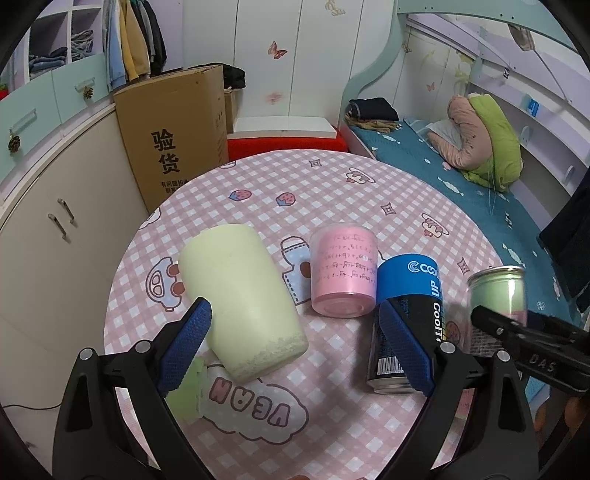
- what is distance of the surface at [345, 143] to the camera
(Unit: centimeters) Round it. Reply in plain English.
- The surface at [345, 143] is at a depth of 132 cm.
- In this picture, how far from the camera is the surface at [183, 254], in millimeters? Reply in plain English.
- From the lens, the surface at [183, 254] is about 158 mm away.
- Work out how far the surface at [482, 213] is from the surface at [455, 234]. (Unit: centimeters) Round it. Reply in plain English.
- The straight-line distance between the surface at [482, 213] and the surface at [455, 234] is 87 cm.
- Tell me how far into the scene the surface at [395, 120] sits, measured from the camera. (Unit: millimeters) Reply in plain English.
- From the lens, the surface at [395, 120] is about 1273 mm away.
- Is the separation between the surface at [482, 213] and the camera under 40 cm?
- Nope
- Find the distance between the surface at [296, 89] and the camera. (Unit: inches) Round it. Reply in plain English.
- The z-distance from the camera to the surface at [296, 89] is 52 in.
